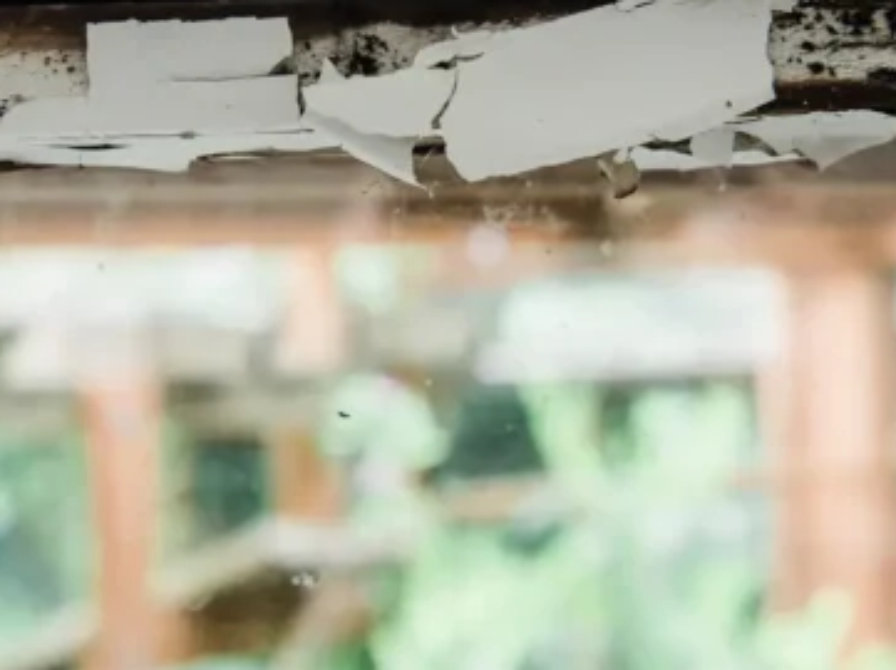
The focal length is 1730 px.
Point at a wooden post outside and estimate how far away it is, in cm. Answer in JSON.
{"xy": [845, 447], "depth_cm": 162.5}
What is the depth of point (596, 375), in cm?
161.0
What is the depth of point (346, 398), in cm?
160.9
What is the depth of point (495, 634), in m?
1.615
